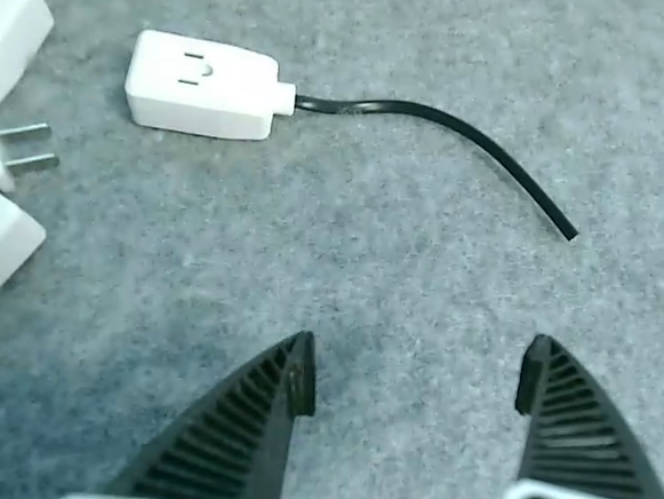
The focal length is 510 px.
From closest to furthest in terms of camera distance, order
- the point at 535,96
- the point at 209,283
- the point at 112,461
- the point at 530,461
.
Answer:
the point at 530,461
the point at 112,461
the point at 209,283
the point at 535,96

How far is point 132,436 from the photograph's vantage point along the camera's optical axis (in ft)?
0.501

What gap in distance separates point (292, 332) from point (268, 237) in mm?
35

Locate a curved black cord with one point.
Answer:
(458, 127)

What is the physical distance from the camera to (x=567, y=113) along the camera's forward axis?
22.3 cm

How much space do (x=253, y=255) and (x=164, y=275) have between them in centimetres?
3.0

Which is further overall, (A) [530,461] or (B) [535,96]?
(B) [535,96]

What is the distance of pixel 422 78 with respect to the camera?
224 mm

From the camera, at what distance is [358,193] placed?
0.194 metres

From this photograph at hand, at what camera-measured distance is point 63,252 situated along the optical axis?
174mm

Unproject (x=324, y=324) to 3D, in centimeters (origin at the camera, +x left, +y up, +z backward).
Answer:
(0.3, -2.5, -17.2)

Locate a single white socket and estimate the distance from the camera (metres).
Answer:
(206,82), 0.187 metres

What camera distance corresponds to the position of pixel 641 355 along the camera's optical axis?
0.581 feet

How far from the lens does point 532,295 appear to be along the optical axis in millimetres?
183

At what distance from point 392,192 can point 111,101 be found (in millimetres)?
113

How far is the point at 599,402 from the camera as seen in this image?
9.6 centimetres

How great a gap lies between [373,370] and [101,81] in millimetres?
152

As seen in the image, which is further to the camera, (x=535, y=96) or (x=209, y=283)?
(x=535, y=96)

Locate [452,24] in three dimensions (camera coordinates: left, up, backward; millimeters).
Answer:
(-57, 106, -241)
